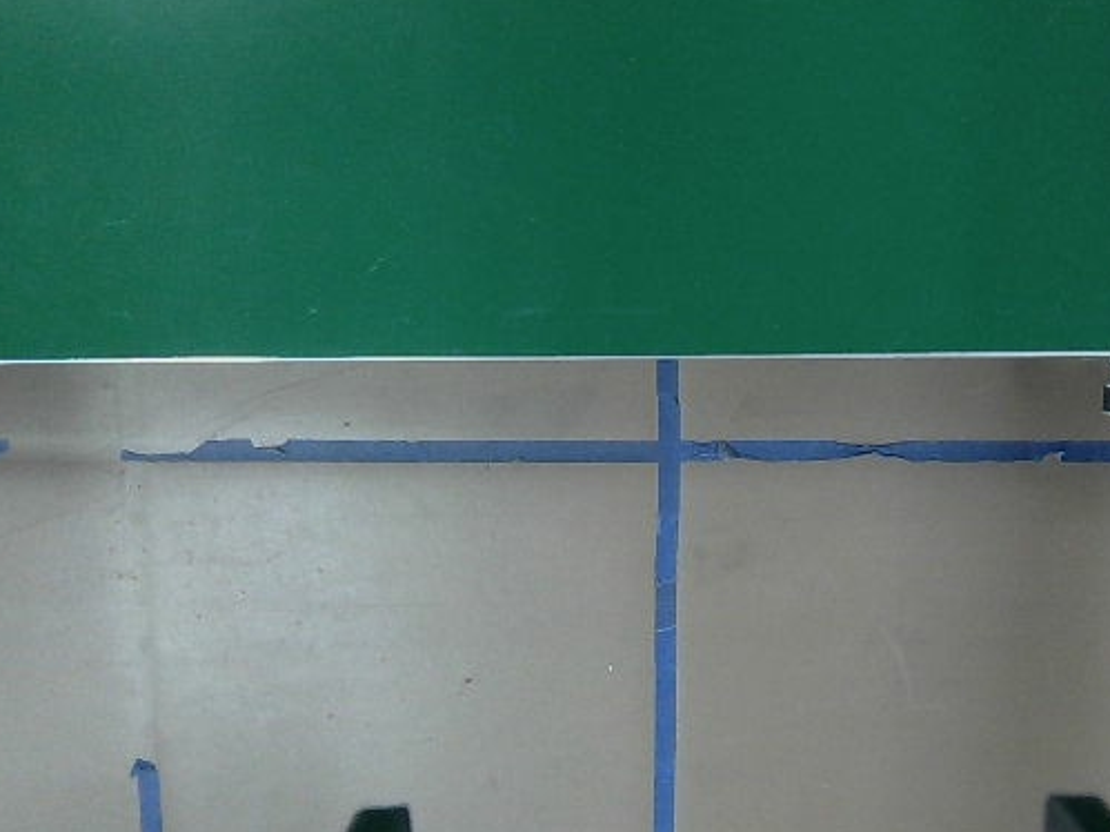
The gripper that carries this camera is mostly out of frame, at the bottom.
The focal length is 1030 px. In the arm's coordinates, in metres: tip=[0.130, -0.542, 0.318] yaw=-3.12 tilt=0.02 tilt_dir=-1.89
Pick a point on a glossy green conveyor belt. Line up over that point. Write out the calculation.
Glossy green conveyor belt: at (207, 154)
Spot straight below the gripper: (669, 524)
Offset right in the image ≈ -0.174 m
Offset up in the image ≈ 0.154 m
Image right, in the arm's axes = (cos(yaw), sin(yaw)) = (cos(-3.12), sin(-3.12)) = (-1.000, -0.022)
Image up, in the arm's axes = (-sin(yaw), cos(yaw)) = (0.022, -1.000)
Move = offset right × image right + offset up × image up = -0.174 × (-1.000, -0.022) + 0.154 × (0.022, -1.000) = (0.177, -0.150) m
New position = tip + move = (0.130, -0.542) + (0.177, -0.150) = (0.307, -0.692) m
Distance to move = √(0.177² + (-0.150)²) = 0.232 m
Lined up already (within 0.02 m)? 0.232 ≥ 0.02, so no
